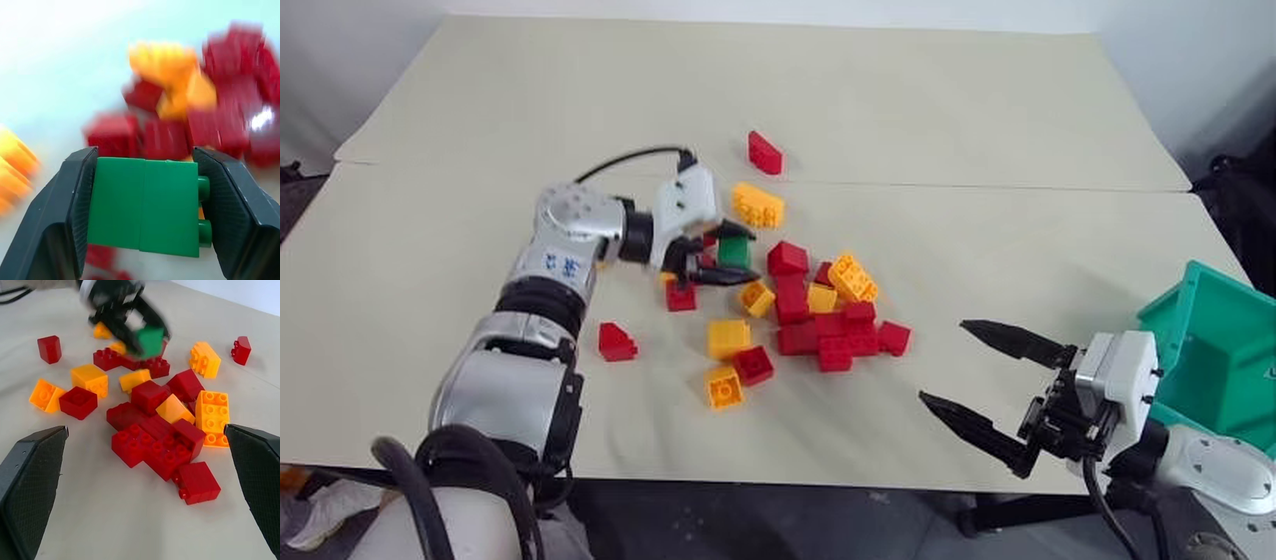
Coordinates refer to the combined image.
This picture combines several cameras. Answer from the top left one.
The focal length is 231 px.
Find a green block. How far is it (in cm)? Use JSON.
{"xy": [144, 205], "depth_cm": 8.2}
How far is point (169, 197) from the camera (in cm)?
8.0
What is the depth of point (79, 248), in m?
0.068
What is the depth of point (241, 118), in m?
0.143
